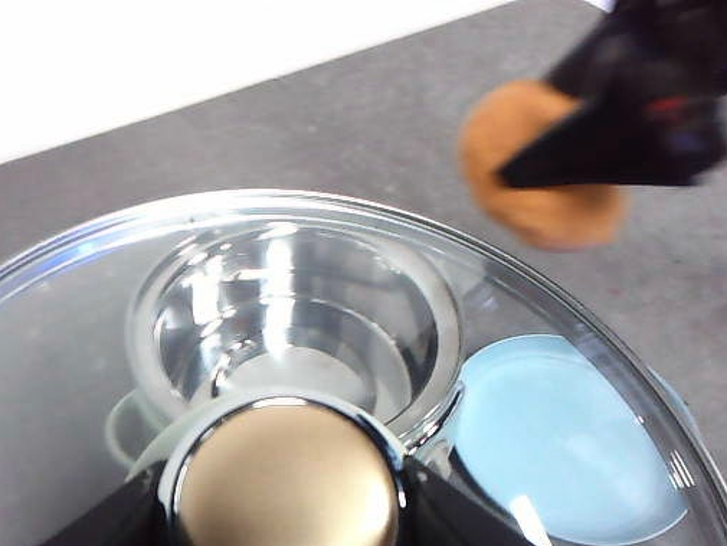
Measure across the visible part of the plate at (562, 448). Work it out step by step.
True size ≈ 19.4 cm
Edges: (478, 351), (631, 543)
Size in pixels = sqrt((631 - 478)^2 + (543 - 351)^2) = 246 px
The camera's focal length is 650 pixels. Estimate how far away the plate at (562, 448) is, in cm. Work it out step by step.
Distance from the camera = focal length * true size / size in pixels = 650 * 19.4 / 246 = 51.3 cm
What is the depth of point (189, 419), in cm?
12.7
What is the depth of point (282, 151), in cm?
81.6
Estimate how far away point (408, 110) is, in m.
0.87
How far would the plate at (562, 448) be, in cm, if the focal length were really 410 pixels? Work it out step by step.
Distance from the camera = focal length * true size / size in pixels = 410 * 19.4 / 246 = 32.3 cm
